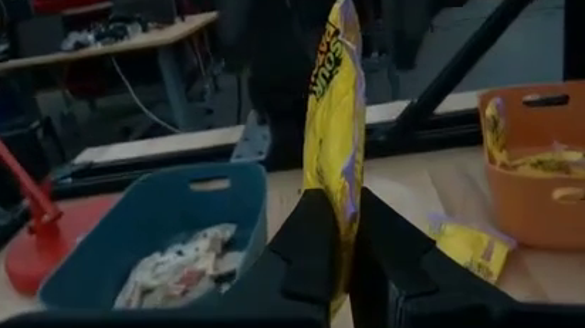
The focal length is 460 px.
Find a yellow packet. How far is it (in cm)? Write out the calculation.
Position in the image: (477, 249)
Opposite edges: (431, 224), (504, 262)
Apparent span = sqrt((504 - 431)**2 + (262 - 224)**2) = 82 px
Physical span ~ 7.1 cm
Depth = focal length * physical span / apparent span = 460 * 7.1 / 82 = 39.8 cm
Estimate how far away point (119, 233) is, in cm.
43.5
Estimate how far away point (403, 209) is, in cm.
47.9
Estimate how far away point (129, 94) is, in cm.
322.9
